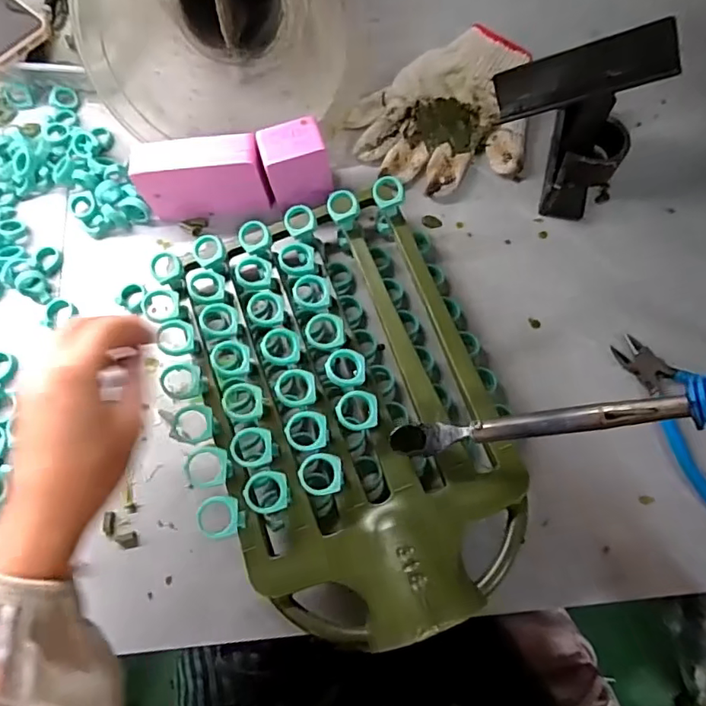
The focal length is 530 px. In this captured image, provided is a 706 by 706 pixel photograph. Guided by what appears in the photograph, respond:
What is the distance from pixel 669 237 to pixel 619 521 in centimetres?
25.9

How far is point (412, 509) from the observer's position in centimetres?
35.1

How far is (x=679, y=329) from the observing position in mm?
454

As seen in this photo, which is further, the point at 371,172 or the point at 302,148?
the point at 371,172

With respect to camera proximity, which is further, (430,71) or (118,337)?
(430,71)

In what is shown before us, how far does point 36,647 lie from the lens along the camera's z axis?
0.831 feet

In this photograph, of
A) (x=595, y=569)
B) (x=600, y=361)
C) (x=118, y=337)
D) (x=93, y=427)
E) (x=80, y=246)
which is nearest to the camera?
(x=93, y=427)

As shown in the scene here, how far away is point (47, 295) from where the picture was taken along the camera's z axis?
49.0 cm

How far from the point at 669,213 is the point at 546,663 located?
16.44 inches

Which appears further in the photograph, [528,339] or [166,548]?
[528,339]

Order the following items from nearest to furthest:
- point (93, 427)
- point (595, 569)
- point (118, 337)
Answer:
1. point (93, 427)
2. point (118, 337)
3. point (595, 569)

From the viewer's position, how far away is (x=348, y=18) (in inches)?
16.47

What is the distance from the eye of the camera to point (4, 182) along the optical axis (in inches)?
20.78

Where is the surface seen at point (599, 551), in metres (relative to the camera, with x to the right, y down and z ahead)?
(0.180, 0.145, 0.389)

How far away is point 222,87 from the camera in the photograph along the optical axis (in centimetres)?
51.1

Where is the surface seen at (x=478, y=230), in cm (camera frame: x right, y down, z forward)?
(11.4, -11.1, 48.6)

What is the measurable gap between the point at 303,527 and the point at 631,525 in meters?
0.244

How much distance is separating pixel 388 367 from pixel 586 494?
17.9 centimetres

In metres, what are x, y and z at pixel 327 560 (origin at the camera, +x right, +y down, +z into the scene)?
(-0.017, 0.137, 0.353)

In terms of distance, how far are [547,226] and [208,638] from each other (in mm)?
439

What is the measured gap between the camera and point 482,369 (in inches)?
17.00

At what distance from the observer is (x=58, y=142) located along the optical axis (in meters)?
0.530

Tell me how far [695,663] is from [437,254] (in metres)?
0.844
